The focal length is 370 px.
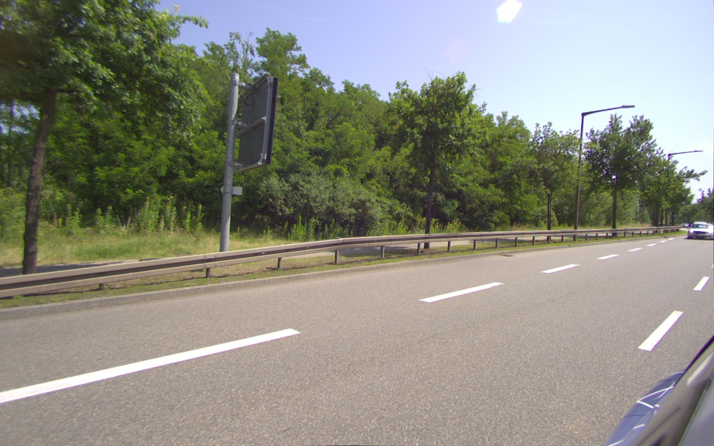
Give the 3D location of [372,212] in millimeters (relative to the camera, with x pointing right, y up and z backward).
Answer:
(1042, 325, -18800)

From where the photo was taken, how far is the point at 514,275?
9933 millimetres

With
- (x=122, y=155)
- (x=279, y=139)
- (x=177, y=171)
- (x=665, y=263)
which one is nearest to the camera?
(x=665, y=263)

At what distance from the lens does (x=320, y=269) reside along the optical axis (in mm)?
9747

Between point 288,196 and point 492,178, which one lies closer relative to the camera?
point 288,196

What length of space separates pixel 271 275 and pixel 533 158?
16.9 meters

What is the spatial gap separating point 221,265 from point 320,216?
9850 mm

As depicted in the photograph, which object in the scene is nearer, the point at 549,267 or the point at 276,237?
the point at 549,267

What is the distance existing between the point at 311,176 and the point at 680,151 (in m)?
42.8

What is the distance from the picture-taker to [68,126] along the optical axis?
1393 cm

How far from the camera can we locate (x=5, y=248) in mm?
11496

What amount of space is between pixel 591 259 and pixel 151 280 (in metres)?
14.7

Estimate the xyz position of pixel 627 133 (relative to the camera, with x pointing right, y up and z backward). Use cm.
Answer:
(2207, 660, -2963)

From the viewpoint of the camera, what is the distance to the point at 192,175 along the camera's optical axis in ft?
56.1

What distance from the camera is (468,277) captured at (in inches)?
374

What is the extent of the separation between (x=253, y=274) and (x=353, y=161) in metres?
13.9

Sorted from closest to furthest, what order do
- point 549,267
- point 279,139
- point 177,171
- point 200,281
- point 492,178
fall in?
point 200,281 < point 549,267 < point 177,171 < point 279,139 < point 492,178

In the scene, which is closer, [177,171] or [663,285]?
[663,285]

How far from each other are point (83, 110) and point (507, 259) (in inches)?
515

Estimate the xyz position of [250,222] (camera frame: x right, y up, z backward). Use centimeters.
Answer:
(-516, -17, -1878)

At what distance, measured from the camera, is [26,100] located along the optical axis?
686 cm

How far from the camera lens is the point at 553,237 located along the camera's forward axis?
2268 centimetres

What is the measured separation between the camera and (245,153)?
33.9 ft
